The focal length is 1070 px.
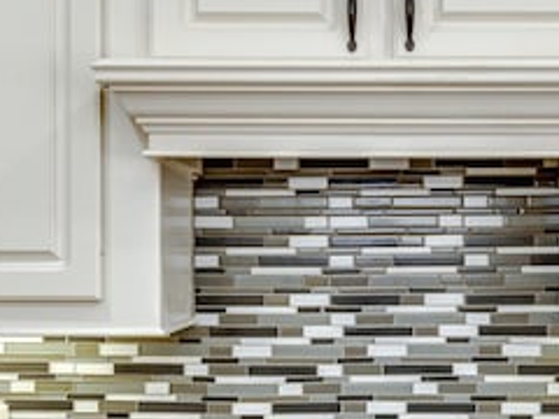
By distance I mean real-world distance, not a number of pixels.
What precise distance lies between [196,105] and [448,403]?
786mm

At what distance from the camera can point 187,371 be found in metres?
2.09

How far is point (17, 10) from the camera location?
180 centimetres

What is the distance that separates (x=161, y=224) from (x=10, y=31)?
15.7 inches

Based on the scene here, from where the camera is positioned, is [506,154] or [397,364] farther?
[397,364]

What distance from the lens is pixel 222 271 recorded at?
209cm

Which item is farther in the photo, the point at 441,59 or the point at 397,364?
the point at 397,364

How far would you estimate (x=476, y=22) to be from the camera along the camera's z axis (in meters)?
1.73

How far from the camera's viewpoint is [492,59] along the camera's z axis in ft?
5.62

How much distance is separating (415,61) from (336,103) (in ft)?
0.48

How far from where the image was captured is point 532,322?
80.4 inches

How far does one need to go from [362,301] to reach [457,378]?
0.24 m

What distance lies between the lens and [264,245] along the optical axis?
2.08 metres

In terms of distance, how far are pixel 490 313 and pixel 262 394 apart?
18.6 inches

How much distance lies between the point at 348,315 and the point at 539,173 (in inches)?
18.2

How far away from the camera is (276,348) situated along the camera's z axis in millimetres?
2079

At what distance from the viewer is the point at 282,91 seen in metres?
1.70

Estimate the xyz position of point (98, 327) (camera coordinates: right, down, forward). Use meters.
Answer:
(-0.30, 0.20, 1.79)

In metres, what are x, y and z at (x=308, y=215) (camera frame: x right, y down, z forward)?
(0.06, 0.01, 2.08)

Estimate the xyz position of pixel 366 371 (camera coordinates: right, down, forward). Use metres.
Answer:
(0.17, 0.32, 2.06)

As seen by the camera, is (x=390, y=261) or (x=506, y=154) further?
(x=390, y=261)
